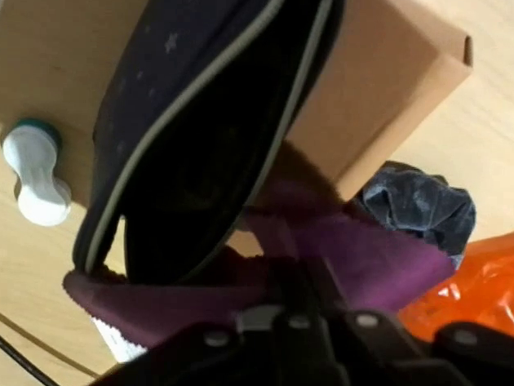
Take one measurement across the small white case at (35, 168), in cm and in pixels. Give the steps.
Actual size ≈ 6.6 cm
Edge pixels: (24, 120), (48, 226)
Size in pixels = √((48 − 24)² + (226 − 120)²) = 109 px
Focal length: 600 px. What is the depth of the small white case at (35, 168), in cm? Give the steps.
Distance from the camera = focal length × actual size ÷ size in pixels = 600 × 6.6 ÷ 109 = 36.3 cm
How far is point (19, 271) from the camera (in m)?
0.410
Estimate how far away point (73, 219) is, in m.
0.377
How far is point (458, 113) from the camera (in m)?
0.311
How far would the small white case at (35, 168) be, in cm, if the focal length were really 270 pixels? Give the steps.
Distance from the camera = focal length × actual size ÷ size in pixels = 270 × 6.6 ÷ 109 = 16.3 cm
